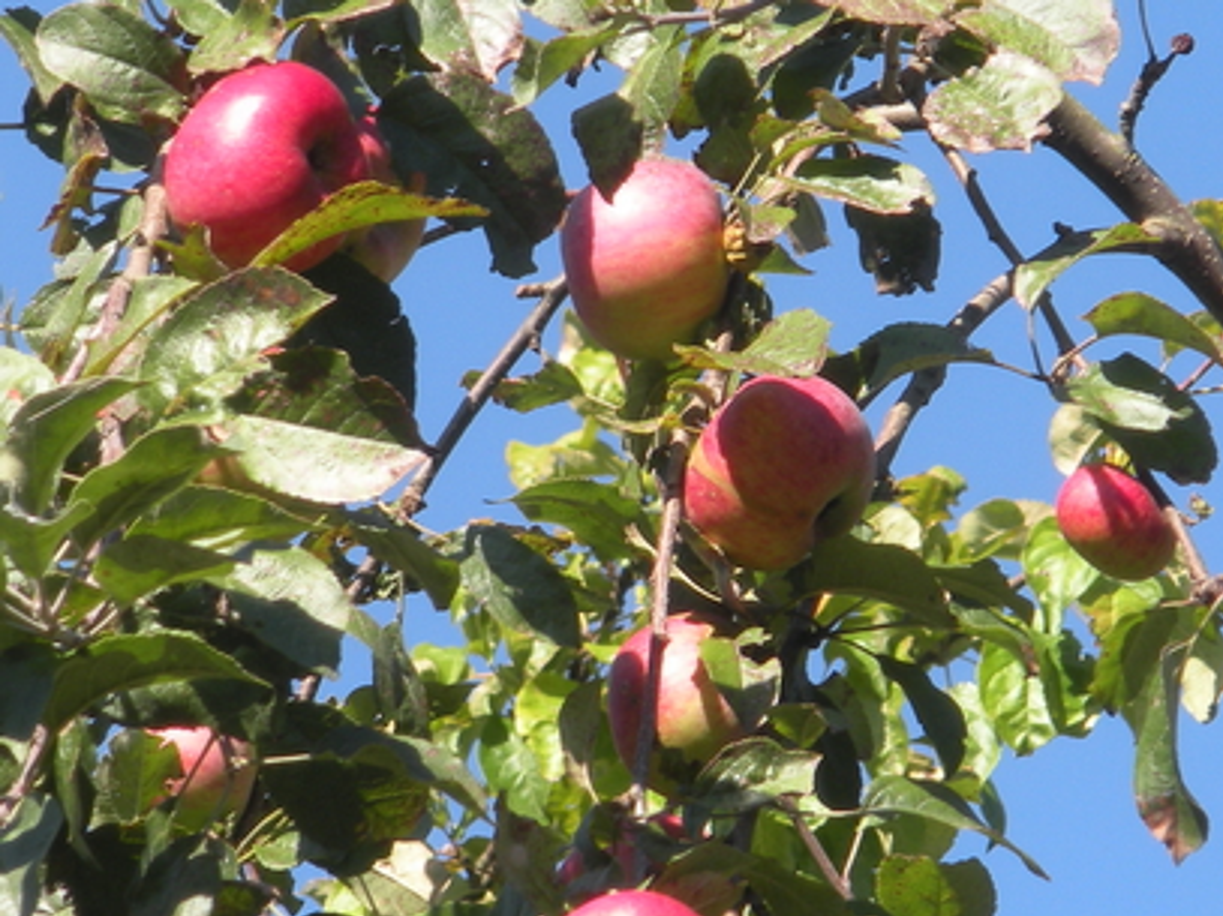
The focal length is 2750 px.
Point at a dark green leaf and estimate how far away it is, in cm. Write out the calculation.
Location: (1149, 418)
Edges: (1089, 370), (1212, 470)
Size in the image = sqrt((1212 - 1089)^2 + (470 - 370)^2) = 159 px
True size ≈ 6.2 cm
Distance from the camera = focal length * true size / size in the image = 2750 * 6.2 / 159 = 107.2 cm
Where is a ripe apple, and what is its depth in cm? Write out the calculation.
Location: (262, 160)
Edges: (184, 226), (335, 85)
Size in the image = sqrt((335 - 184)^2 + (226 - 85)^2) = 207 px
True size ≈ 7.7 cm
Distance from the camera = focal length * true size / size in the image = 2750 * 7.7 / 207 = 102.3 cm
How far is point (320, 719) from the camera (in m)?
0.992
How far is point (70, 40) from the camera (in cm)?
105.5
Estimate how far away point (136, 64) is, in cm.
106.8
